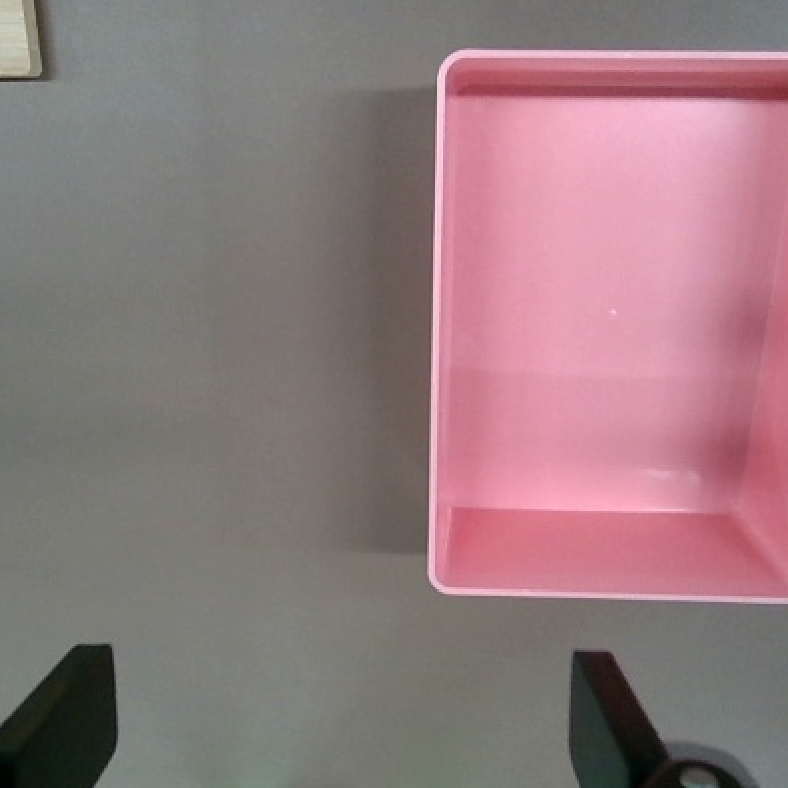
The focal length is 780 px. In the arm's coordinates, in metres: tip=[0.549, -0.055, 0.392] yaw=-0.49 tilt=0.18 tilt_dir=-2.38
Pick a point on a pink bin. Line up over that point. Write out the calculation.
Pink bin: at (662, 217)
Where the gripper would land: (412, 308)
Offset right in the picture ≈ 0.165 m
Offset up in the picture ≈ 0.062 m
Picture right, in the arm's axes = (cos(yaw), sin(yaw)) = (cos(-0.49), sin(-0.49)) = (0.882, -0.471)
Picture up, in the arm's axes = (-sin(yaw), cos(yaw)) = (0.471, 0.882)
Move = offset right * picture right + offset up * picture up = 0.165 * (0.882, -0.471) + 0.062 * (0.471, 0.882) = (0.175, -0.023) m
Target = tip + move = (0.549, -0.055) + (0.175, -0.023) = (0.724, -0.078) m
Distance to move = sqrt(0.175^2 + (-0.023)^2) = 0.177 m
Lined up before the move (within 0.02 m)? 0.177 >= 0.02, so no
